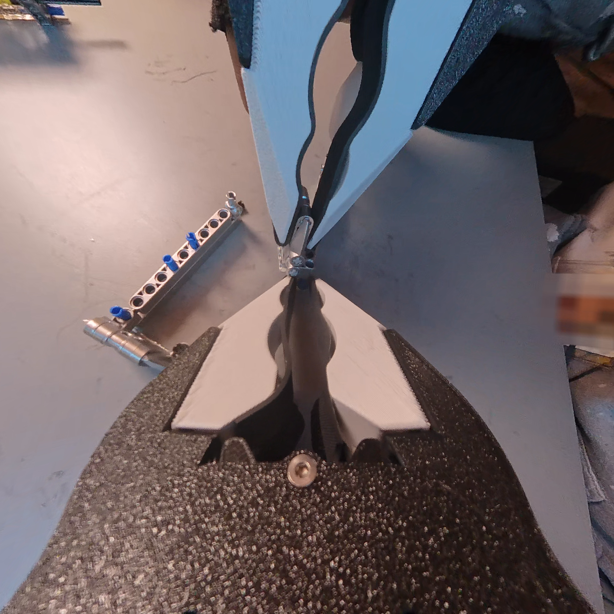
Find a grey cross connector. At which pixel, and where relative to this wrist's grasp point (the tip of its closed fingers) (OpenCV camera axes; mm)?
[299,262], offset (-4, -7, -25)

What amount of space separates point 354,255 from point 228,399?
0.423 ft

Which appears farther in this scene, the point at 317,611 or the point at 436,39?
the point at 436,39

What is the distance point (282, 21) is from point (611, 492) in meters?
0.299

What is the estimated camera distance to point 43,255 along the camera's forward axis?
0.450 feet

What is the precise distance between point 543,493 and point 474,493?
159 millimetres

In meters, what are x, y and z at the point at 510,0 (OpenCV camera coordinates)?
(0.062, -0.094, 0.079)

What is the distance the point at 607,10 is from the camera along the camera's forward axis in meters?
0.191

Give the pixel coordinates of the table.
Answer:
(211, 281)

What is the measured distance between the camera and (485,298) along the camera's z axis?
181mm

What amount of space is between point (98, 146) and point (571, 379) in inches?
13.73

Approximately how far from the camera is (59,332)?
129mm

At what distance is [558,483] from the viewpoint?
6.02 inches

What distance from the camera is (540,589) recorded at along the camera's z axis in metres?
0.039

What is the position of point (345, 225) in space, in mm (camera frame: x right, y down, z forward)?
(27, -56, 177)

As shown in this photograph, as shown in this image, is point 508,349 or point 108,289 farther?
point 508,349

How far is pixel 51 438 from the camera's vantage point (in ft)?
0.384

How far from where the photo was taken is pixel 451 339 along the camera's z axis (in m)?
0.167

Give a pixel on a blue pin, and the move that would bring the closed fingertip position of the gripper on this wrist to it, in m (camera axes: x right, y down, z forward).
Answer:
(170,263), offset (-0.067, -0.007, -0.027)

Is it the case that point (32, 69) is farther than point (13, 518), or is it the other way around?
point (32, 69)
